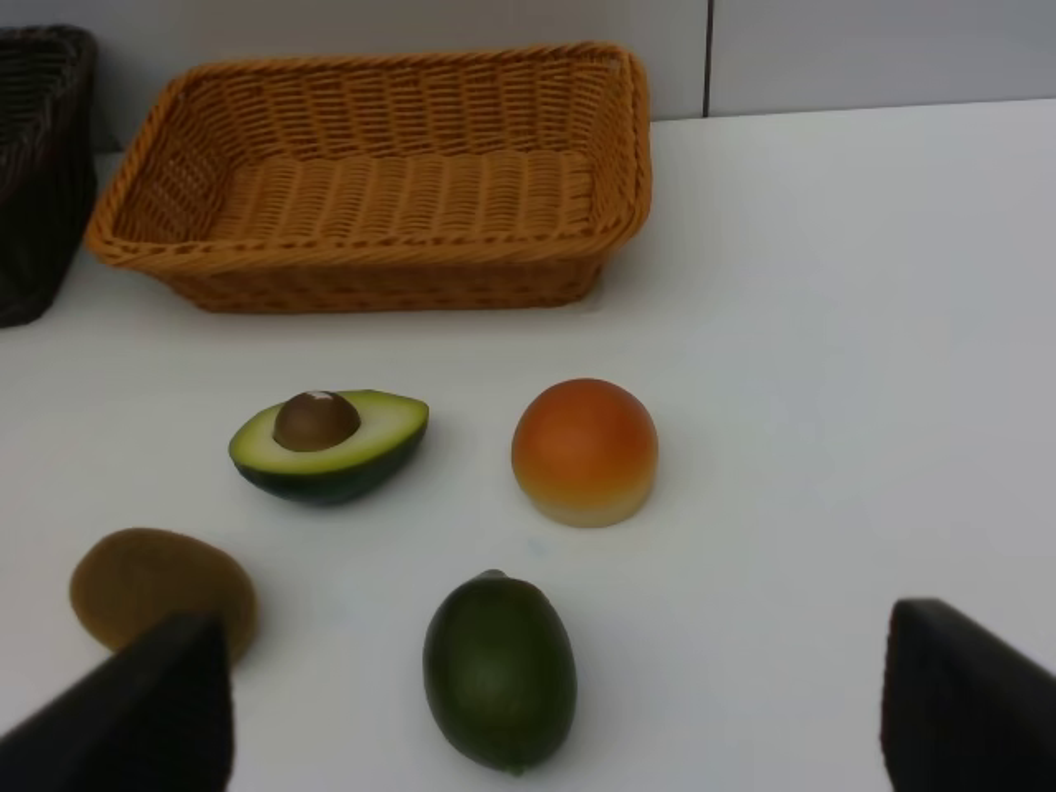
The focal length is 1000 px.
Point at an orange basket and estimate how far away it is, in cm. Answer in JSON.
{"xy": [471, 180], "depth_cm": 65.5}
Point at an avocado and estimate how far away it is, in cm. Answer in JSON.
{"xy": [497, 659], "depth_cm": 35.3}
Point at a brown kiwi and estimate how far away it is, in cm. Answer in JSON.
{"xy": [141, 576], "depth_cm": 39.9}
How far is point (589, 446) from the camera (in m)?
0.429
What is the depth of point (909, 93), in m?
0.676
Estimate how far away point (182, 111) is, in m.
0.627
